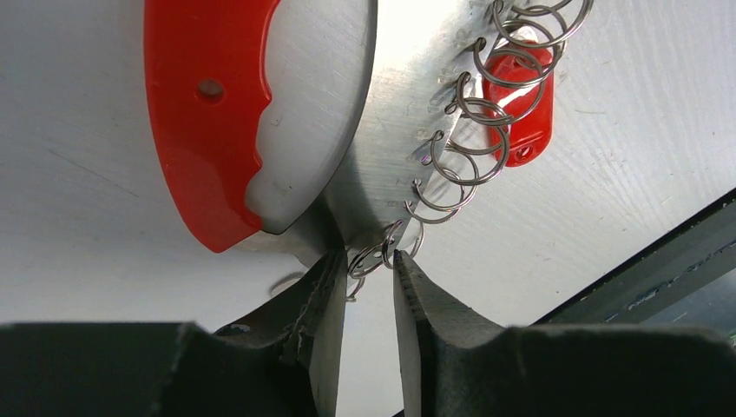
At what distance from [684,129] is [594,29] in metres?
0.09

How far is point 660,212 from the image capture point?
213 mm

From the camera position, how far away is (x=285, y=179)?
0.387 ft

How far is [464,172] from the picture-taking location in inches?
5.52

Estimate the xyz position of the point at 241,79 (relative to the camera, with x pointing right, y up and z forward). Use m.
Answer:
(-0.032, 0.032, 0.092)

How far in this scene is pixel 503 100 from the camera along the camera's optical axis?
113 millimetres

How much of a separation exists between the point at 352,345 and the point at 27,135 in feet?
0.56

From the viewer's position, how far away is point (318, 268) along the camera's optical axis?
11.8 centimetres

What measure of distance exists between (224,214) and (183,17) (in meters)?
0.06

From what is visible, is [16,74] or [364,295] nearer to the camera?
[16,74]

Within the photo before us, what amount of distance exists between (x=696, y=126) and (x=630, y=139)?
36 millimetres

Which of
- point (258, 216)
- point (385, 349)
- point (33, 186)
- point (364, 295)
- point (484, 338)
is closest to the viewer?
point (484, 338)

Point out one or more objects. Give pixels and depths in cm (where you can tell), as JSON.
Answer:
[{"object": "red grip", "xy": [196, 122], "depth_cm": 9.6}, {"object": "small wire ring", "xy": [371, 258]}]

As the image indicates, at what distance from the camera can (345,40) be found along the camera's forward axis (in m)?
0.09

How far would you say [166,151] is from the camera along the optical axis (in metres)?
0.10

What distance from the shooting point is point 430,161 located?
129mm

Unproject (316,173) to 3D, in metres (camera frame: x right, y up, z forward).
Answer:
(-0.018, 0.012, 0.119)

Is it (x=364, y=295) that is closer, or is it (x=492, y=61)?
(x=492, y=61)
